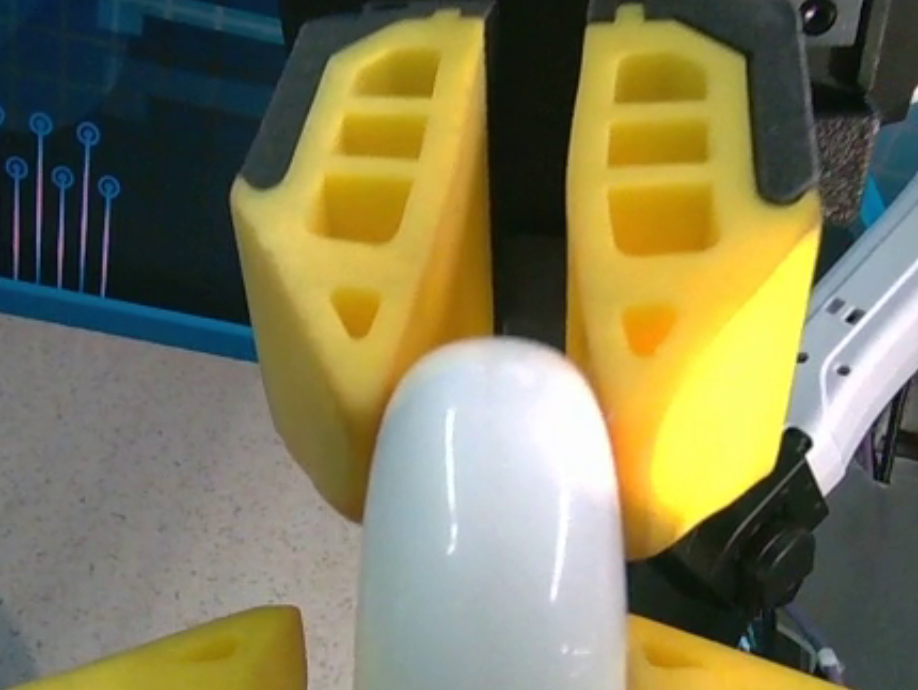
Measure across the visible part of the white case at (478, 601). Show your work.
True span ≈ 2.1 cm
Endpoints: (359, 601), (624, 601)
Span in the image = 624 - 359 = 265 px
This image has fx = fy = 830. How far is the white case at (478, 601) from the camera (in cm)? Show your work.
Depth = focal length · true span / span in the image = 830 · 2.1 / 265 = 6.6 cm
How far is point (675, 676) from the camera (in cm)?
7.4
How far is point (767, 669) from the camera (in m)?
0.074
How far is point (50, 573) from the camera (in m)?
0.412
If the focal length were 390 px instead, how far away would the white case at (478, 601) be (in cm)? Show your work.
Depth = focal length · true span / span in the image = 390 · 2.1 / 265 = 3.1 cm
